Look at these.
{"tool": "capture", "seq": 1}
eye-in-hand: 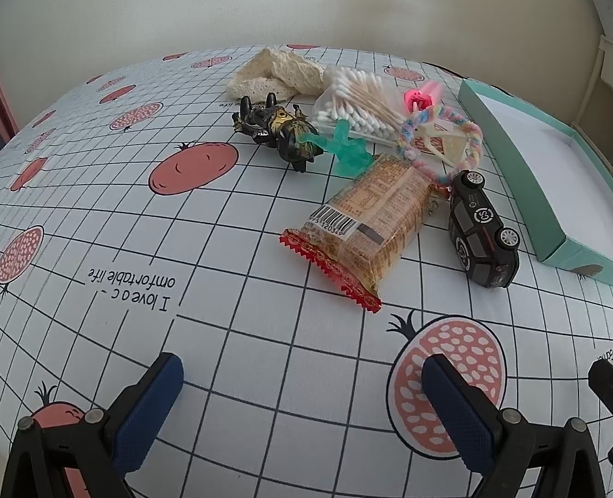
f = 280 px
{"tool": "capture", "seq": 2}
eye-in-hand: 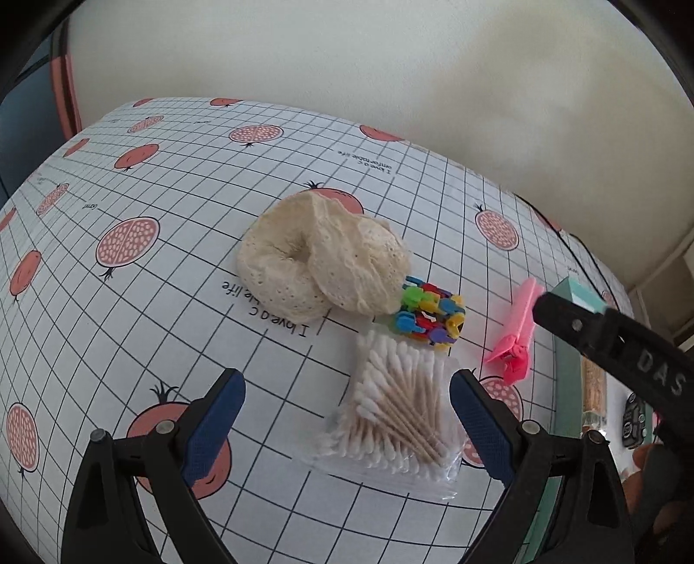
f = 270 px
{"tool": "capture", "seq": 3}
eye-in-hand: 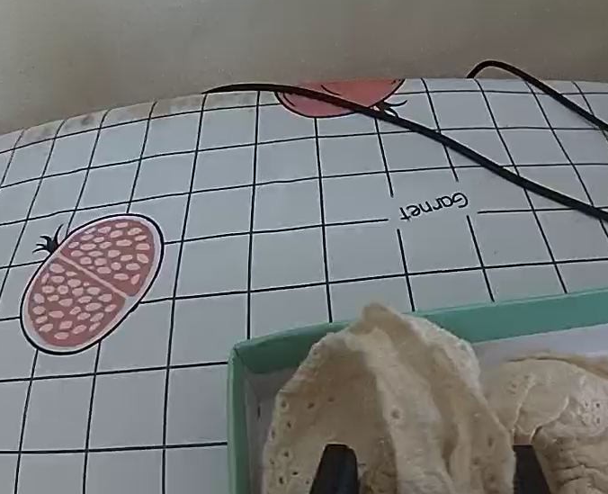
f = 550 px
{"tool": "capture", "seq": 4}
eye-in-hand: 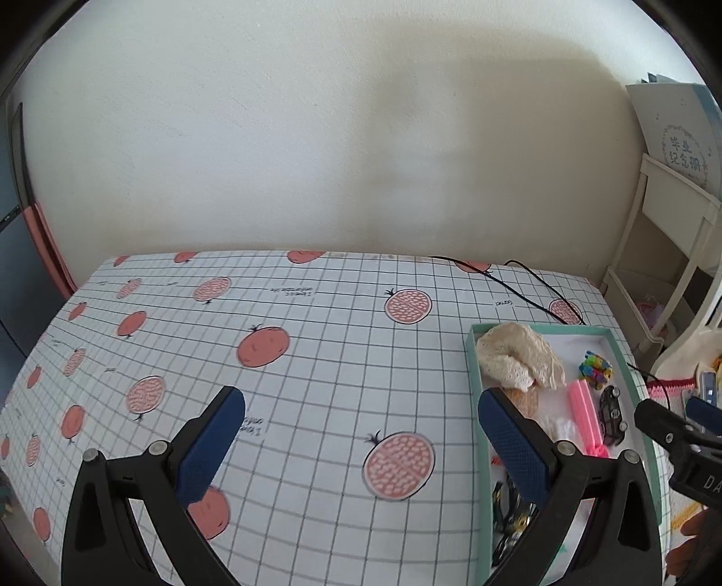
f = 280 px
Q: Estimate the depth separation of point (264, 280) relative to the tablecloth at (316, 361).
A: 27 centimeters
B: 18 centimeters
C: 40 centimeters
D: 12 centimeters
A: D
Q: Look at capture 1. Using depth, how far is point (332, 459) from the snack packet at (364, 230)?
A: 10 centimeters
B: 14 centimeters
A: A
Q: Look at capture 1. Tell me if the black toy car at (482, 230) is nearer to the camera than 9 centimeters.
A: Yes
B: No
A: B
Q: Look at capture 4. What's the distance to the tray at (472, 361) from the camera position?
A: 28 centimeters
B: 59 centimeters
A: A
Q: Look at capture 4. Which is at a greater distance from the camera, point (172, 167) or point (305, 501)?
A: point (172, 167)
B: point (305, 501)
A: A
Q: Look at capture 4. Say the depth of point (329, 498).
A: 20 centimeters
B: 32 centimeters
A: A
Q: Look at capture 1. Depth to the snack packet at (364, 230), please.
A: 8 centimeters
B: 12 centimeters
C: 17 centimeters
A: B
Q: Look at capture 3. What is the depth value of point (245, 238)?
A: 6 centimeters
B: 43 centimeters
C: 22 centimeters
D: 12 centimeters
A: C
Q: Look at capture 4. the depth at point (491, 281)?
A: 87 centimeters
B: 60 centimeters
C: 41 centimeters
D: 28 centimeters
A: C
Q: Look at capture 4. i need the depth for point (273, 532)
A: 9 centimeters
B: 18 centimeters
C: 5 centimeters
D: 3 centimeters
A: B
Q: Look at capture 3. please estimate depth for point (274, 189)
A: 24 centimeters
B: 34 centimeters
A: A
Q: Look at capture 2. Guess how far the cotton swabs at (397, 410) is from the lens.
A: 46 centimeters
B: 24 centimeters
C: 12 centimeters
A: C
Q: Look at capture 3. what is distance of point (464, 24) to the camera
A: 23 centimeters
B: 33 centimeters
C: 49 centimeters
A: B
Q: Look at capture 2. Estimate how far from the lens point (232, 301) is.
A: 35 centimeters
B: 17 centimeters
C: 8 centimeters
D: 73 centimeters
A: B
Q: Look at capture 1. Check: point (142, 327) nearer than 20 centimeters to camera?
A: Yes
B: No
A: A
